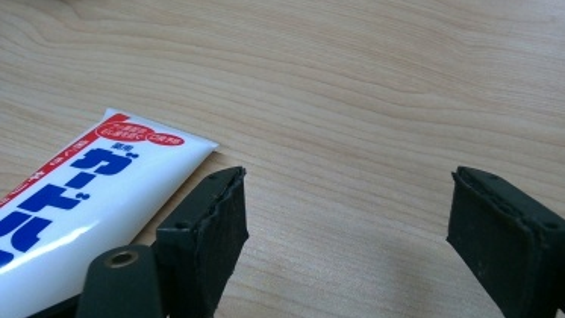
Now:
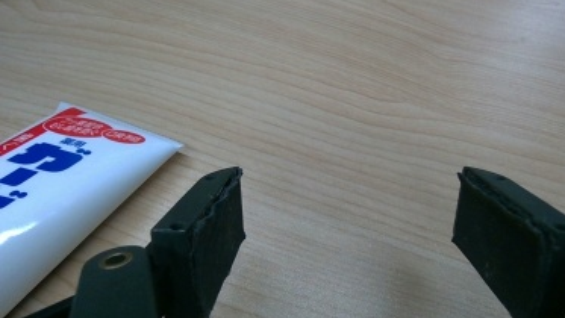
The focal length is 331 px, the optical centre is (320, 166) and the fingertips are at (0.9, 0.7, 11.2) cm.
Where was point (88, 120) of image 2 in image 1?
[133, 125]
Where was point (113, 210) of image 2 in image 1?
[160, 207]
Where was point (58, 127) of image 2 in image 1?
[108, 133]
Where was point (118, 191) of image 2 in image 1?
[163, 190]
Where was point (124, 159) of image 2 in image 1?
[167, 160]
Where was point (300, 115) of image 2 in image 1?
[326, 111]
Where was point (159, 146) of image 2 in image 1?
[197, 146]
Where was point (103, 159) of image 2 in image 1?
[149, 161]
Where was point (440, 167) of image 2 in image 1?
[464, 157]
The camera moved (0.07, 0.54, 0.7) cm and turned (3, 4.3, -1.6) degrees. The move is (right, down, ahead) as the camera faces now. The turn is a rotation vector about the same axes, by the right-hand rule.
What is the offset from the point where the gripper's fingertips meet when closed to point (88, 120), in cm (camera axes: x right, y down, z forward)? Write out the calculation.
Match in image 1: (133, 125)
Lens distortion: small
Corrected for the turn = (133, 125) rotated by (-3, -4.3, 1.6) degrees = (101, 135)
Shift in y = 135 − 120 = 15 px
Pixels from centre = 135 − 166 = -31 px
Depth = (focal length × move down − pixels from centre × move ahead) ÷ shift = (331 × 0.54 − (-31) × 0.7) ÷ 15 = (178.74 − (-21.7)) ÷ 15 = 200.44 ÷ 15 = 13.4 cm
Right of the camera = (x − centre x) × depth ÷ focal length = (88 − 320) × 13.4 ÷ 331 = -9.4 cm
Down from the camera = (y − centre y) × depth ÷ focal length = (120 − 166) × 13.4 ÷ 331 = -1.9 cm
From the fingertips = (right, down, depth) − fingertips = (-9.4, -1.9, 13.4) − (0.9, 0.7, 11.2) = (-10.3, -2.6, 2.2) cm
Would the fingertips close on that exact spot? no
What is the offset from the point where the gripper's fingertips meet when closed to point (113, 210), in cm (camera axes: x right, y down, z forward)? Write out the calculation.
Match in image 1: (160, 207)
Lens distortion: small, but there's too little parallax to triangulate reliably
Depth ≈ 12.1 cm
Right of the camera = (x − centre x) × depth ÷ focal length = (113 − 320) × 12.1 ÷ 331 = -7.6 cm
Down from the camera = (y − centre y) × depth ÷ focal length = (210 − 166) × 12.1 ÷ 331 = 1.6 cm
From the fingertips = (right, down, depth) − fingertips = (-7.6, 1.6, 12.1) − (0.9, 0.7, 11.2) = (-8.5, 0.9, 0.9) cm
Would the fingertips close on that exact spot? no
